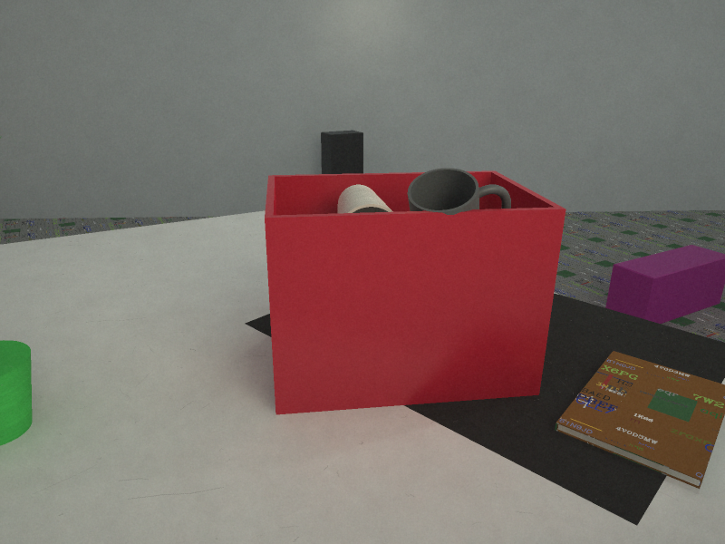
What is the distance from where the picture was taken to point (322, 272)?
0.550 meters

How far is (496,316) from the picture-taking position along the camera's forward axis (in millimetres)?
596

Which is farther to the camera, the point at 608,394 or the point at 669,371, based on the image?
the point at 669,371

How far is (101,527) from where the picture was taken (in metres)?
0.458

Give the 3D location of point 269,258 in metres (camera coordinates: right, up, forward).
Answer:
(-0.090, 0.013, 0.538)

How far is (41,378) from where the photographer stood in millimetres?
667

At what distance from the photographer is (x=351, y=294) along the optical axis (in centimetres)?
56.3

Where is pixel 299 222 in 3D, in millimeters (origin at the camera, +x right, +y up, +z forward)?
(-60, 47, 529)

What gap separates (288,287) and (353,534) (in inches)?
9.07

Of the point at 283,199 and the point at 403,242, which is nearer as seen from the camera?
the point at 403,242

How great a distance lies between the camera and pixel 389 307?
1.885ft

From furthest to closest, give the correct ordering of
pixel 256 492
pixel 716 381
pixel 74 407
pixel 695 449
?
pixel 716 381 → pixel 74 407 → pixel 695 449 → pixel 256 492

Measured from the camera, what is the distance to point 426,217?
545 mm

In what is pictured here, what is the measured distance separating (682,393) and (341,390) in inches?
15.18

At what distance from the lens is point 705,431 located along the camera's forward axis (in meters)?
0.566

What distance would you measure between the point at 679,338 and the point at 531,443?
0.353m

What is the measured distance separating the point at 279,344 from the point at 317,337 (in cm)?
3.9
